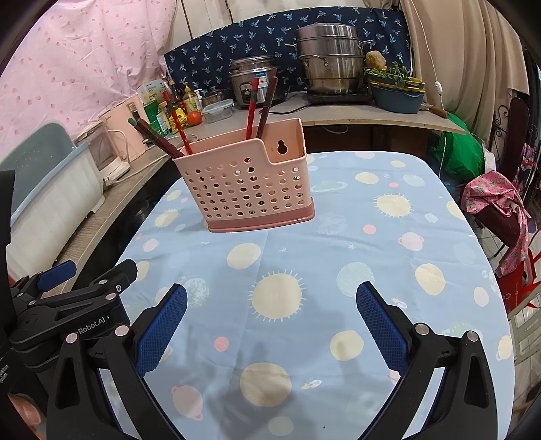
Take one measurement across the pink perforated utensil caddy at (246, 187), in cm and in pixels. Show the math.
Real size ≈ 16.0 cm
Opposite edges: (235, 130), (254, 229)
Apparent size = √((254 − 235)² + (229 − 130)²) = 101 px
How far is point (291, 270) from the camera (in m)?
0.268
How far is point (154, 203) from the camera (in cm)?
69.0
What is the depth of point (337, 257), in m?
0.265
